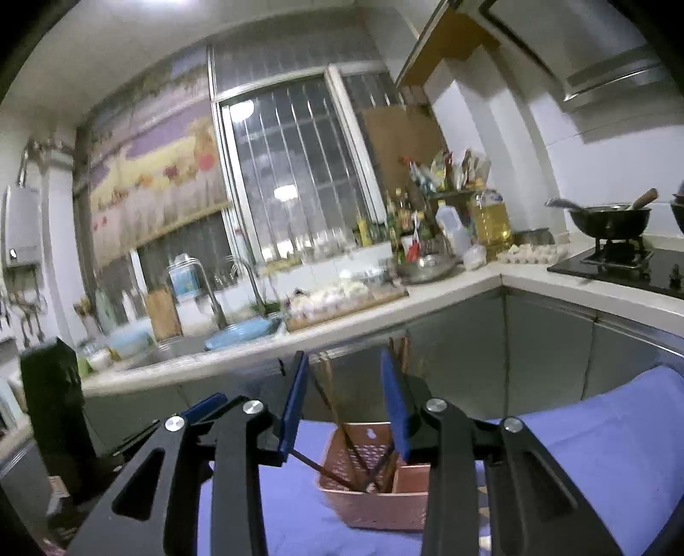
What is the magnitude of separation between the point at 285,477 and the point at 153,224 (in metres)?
1.394

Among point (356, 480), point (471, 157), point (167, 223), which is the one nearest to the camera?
point (356, 480)

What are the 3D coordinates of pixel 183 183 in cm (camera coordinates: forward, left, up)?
(112.2, 85.6, 57.6)

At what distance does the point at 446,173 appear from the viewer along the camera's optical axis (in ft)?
3.482

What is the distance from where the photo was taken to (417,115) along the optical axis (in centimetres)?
126.0

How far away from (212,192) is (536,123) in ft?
5.339

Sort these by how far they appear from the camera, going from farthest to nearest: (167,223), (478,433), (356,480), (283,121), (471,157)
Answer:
(283,121) > (167,223) > (471,157) > (356,480) > (478,433)

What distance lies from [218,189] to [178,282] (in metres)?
0.518

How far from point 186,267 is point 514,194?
1.625m

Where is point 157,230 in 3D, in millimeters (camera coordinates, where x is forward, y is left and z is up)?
(1134, 1012, 335)

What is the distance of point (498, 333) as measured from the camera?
2.645 ft

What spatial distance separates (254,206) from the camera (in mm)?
1331

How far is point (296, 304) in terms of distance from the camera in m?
0.877

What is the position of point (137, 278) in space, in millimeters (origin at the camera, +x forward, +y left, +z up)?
(1163, 1190, 78)

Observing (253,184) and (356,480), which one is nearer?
(356,480)

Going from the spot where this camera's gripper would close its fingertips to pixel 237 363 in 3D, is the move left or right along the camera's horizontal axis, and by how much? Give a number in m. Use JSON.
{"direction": "left", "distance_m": 0.315}

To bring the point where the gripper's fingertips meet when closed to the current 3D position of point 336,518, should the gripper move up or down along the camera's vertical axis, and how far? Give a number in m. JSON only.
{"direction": "down", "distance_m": 0.265}

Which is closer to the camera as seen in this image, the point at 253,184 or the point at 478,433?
the point at 478,433

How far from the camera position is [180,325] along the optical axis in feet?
3.784

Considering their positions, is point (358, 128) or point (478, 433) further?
point (358, 128)

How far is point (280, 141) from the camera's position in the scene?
132.1cm

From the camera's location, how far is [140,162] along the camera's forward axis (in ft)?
3.410

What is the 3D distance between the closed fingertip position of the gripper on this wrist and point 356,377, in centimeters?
64.9

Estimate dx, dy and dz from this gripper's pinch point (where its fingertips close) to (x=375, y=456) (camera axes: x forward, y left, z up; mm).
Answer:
(166, -39, -178)

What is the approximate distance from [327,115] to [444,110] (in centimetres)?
68.8

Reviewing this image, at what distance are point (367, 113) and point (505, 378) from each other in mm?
1475

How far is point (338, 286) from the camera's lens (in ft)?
3.090
